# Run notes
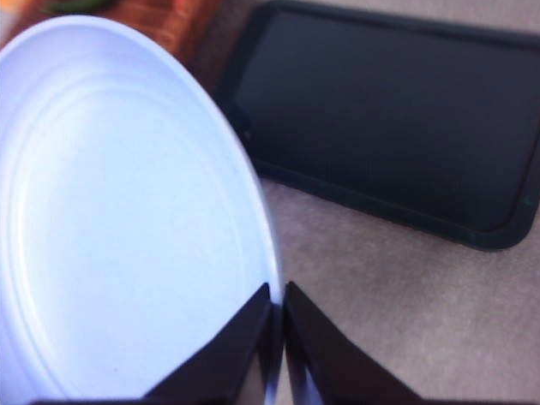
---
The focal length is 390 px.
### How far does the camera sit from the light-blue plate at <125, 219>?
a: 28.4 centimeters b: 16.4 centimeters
b

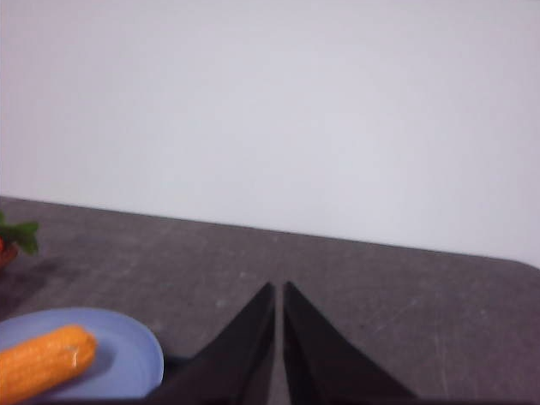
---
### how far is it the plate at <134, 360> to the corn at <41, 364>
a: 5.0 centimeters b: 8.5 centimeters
b

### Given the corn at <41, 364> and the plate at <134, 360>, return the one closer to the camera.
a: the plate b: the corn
b

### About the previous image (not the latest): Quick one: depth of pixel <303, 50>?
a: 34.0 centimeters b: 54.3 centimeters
a

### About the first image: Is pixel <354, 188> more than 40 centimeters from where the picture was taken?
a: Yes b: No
b

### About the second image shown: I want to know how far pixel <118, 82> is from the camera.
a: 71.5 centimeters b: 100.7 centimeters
a

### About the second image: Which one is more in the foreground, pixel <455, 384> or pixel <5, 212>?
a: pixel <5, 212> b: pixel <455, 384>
b

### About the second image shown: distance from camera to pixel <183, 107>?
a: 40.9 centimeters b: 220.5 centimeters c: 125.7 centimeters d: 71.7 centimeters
d

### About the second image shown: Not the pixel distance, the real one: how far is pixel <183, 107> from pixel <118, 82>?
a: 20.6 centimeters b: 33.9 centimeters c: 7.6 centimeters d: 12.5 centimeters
d

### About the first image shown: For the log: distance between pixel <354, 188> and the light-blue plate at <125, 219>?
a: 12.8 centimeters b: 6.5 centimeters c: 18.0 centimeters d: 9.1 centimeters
c

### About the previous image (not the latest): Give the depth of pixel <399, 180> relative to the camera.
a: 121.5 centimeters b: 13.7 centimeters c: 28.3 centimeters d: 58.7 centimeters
c

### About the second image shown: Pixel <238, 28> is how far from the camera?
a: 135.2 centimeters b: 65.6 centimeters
b

